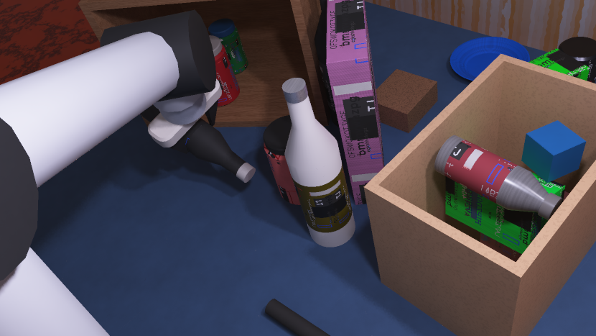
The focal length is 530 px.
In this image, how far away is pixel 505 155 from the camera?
0.848 meters

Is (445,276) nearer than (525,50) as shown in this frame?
Yes

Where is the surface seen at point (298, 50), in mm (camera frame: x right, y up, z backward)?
(1, 270, -1211)

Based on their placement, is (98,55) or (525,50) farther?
(525,50)

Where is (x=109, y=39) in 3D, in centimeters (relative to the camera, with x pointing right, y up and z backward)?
(-23.8, 16.2, -66.6)

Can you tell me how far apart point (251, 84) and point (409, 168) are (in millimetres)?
583

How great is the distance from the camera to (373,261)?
2.659 ft

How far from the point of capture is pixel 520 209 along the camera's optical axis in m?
0.617

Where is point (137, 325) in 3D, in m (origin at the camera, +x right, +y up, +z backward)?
(-0.249, -0.244, -0.823)

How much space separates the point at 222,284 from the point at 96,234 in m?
0.289

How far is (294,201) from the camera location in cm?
90.7

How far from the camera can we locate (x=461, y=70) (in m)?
1.049

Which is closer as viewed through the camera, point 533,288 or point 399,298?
point 533,288

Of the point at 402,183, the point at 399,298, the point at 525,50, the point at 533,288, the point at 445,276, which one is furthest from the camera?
the point at 525,50

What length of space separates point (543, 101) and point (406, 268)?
0.985 feet

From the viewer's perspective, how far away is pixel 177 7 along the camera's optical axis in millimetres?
1241

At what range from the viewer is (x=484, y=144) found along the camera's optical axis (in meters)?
0.806

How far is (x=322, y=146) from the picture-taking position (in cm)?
70.5

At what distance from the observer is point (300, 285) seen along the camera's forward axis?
0.810 metres

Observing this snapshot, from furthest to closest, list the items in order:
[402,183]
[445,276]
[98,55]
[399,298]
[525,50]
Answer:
[525,50] → [399,298] → [402,183] → [445,276] → [98,55]

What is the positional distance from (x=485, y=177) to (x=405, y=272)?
16.6 centimetres

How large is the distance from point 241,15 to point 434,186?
27.91 inches

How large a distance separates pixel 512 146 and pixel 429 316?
0.982ft
